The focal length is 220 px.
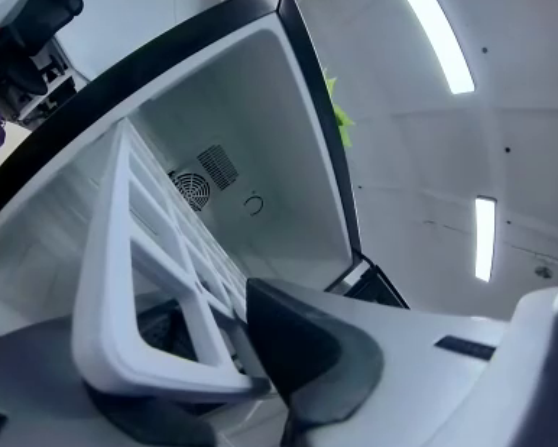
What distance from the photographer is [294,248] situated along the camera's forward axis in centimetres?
44.1

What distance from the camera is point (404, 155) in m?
3.158

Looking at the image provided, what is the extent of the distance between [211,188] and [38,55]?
2.458 meters

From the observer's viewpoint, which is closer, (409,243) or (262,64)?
(262,64)

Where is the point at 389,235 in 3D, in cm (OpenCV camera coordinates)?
(217.0, 27.6, 430.2)

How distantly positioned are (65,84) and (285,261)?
250.0 centimetres

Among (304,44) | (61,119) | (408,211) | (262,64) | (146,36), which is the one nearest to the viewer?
(61,119)

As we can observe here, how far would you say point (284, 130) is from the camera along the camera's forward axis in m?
0.243

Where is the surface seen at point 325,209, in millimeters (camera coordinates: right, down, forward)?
(65, -19, 308)

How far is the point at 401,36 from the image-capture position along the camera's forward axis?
5.942ft

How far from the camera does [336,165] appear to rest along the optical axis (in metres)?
0.232

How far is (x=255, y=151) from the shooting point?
1.294 feet

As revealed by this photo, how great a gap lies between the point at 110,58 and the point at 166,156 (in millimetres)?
3342

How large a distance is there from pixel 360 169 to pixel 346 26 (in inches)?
102.35

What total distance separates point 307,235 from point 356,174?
4.375 m

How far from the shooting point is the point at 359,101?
302.8 centimetres

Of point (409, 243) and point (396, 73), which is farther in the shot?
point (409, 243)

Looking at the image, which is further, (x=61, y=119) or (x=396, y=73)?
(x=396, y=73)

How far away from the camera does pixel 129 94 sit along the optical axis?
0.303 ft

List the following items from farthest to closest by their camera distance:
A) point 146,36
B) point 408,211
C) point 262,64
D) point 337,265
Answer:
point 408,211 > point 146,36 > point 337,265 > point 262,64

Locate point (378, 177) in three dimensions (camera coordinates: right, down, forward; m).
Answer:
(1.874, -0.800, 4.002)

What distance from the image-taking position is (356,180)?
456.2 centimetres

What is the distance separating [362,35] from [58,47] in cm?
339.9
